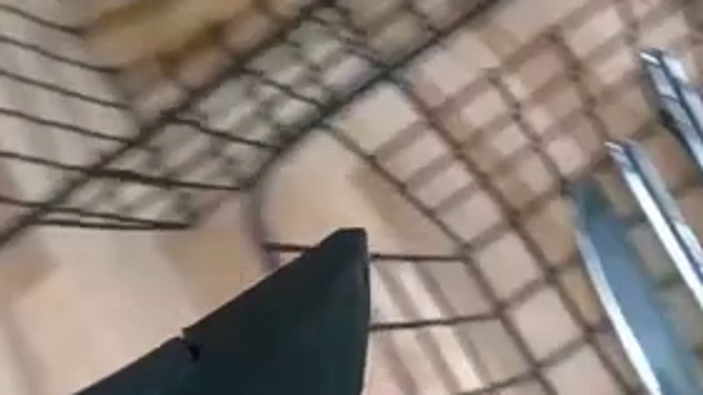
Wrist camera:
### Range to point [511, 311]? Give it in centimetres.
33.1 cm

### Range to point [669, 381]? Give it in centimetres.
29.8 cm

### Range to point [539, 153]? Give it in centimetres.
34.1 cm

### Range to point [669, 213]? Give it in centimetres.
31.0 cm

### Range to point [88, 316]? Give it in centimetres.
40.6 cm

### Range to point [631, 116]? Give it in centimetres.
32.8 cm

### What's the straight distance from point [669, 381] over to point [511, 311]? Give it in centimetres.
6.8 cm

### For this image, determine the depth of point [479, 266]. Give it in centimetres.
34.0 cm

